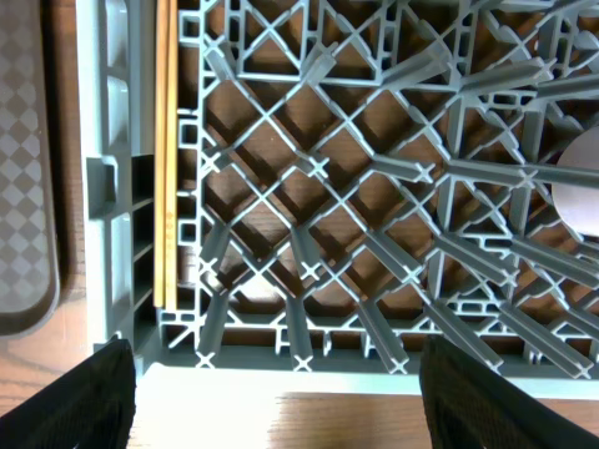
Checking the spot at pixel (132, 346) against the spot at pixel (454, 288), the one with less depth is the spot at pixel (132, 346).
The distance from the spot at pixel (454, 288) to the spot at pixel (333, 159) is 0.134 meters.
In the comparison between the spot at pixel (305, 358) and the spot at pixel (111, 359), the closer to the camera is the spot at pixel (111, 359).
